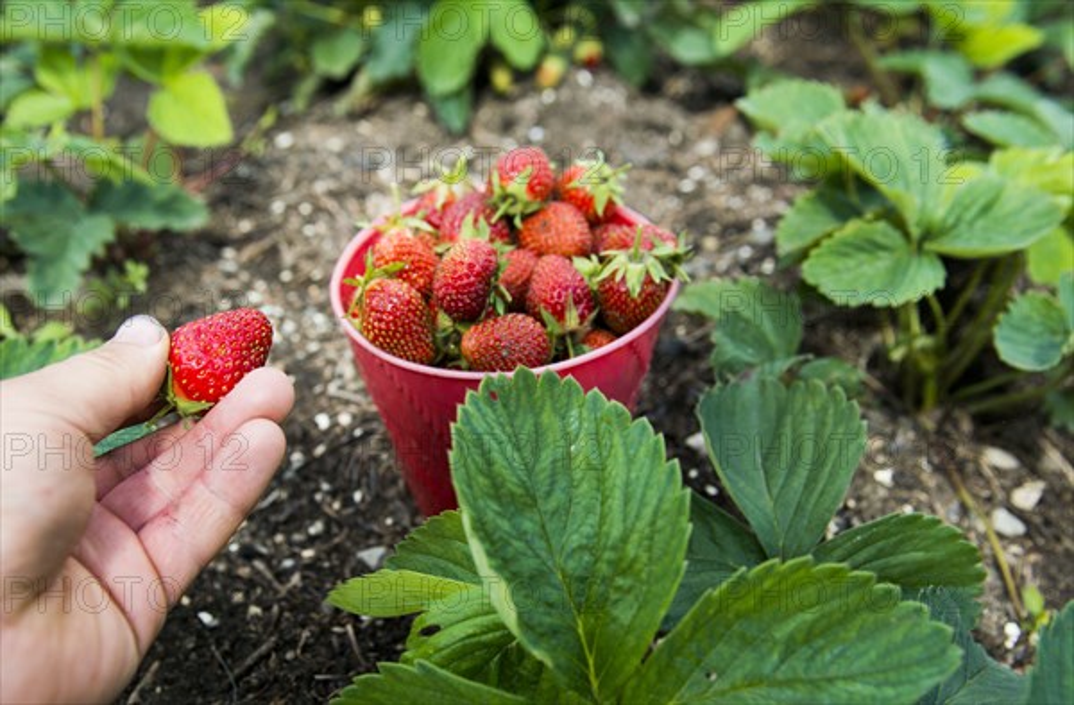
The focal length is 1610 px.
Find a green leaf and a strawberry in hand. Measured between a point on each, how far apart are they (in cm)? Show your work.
Green leaf: pixel (570, 523), depth ≈ 44.0 cm
Strawberry in hand: pixel (215, 356), depth ≈ 48.0 cm
Difference across the image ≈ 11.5 cm
Depth difference = 48.0 − 44.0 = 4.0 cm
Total distance = √(difference across the image² + depth difference²) = √(11.5² + 4.0²) = 12.2 cm
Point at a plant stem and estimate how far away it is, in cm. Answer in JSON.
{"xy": [990, 541], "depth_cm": 59.5}
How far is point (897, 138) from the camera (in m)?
0.593
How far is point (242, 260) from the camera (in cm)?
72.9
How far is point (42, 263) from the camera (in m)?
0.663
